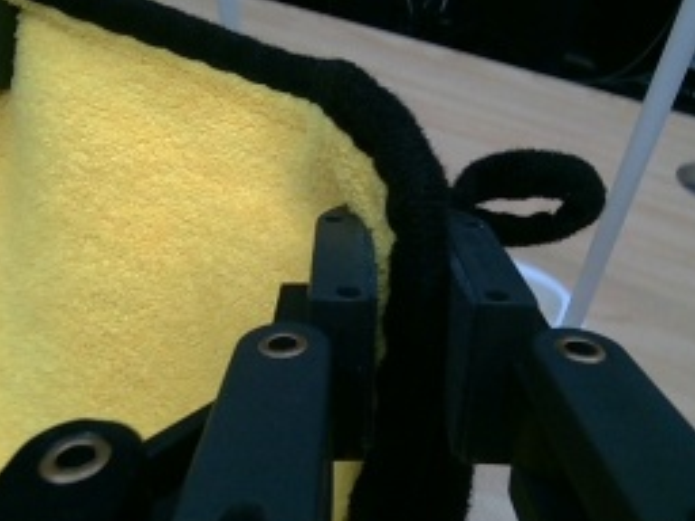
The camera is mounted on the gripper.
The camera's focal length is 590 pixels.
how far the surface at (x=427, y=158) from the black edging at (x=414, y=305)
Tell me briefly. Estimated: 0.024m.
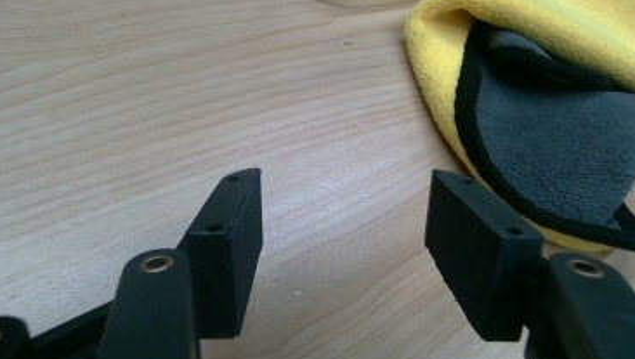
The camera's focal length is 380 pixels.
how far the surface at (x=549, y=351) from the cloth at (x=549, y=99)
Tell me briefly. Estimated: 0.182m.
